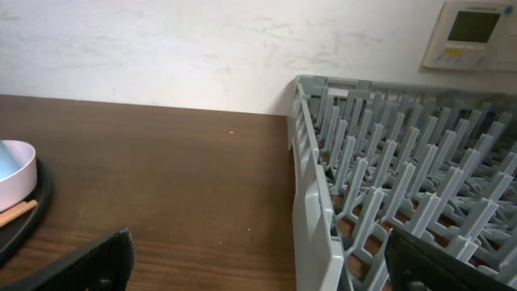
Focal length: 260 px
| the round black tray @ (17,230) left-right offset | 265 millimetres left |
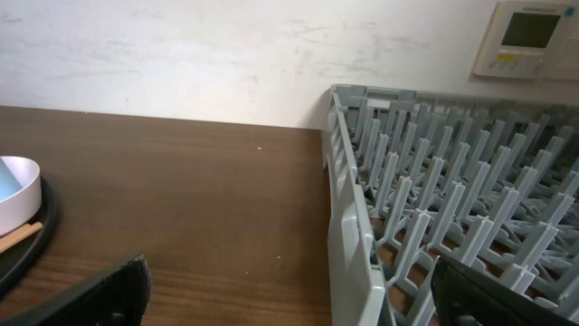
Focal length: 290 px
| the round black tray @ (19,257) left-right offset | 267 millimetres left |
